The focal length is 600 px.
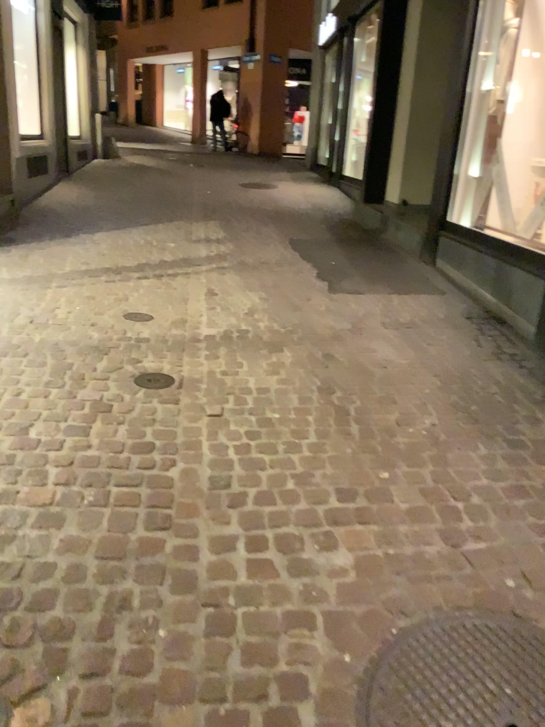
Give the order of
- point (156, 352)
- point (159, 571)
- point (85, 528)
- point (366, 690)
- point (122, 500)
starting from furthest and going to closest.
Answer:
point (156, 352)
point (122, 500)
point (85, 528)
point (159, 571)
point (366, 690)

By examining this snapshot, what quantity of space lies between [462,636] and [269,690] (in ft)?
1.82

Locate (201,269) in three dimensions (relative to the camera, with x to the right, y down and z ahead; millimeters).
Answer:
(-576, -706, 4945)

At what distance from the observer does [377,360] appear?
3365 millimetres

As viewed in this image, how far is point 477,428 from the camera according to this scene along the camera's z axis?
268 cm

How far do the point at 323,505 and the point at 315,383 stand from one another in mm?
1021

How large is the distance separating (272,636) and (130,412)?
1335 millimetres

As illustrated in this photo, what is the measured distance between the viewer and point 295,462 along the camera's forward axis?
2.39m

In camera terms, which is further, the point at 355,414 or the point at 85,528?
the point at 355,414

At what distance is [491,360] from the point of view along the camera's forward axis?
11.2ft

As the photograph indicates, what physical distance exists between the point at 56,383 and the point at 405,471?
1652mm

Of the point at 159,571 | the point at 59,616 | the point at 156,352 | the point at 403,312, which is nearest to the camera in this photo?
the point at 59,616

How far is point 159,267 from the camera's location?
195 inches

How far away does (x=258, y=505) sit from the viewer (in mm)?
2123

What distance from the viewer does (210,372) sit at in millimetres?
3141

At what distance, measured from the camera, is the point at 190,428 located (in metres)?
2.60

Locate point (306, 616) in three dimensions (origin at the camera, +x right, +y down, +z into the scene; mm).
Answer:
(98, 729, 1679)

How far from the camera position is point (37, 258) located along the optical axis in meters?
4.93

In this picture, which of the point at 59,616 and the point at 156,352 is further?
the point at 156,352

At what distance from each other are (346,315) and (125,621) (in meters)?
2.79

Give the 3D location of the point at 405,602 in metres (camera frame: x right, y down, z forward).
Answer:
(0.39, 0.72, 1.74)

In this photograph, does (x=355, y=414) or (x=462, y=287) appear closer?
(x=355, y=414)

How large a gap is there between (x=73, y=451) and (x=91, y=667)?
1.00 metres
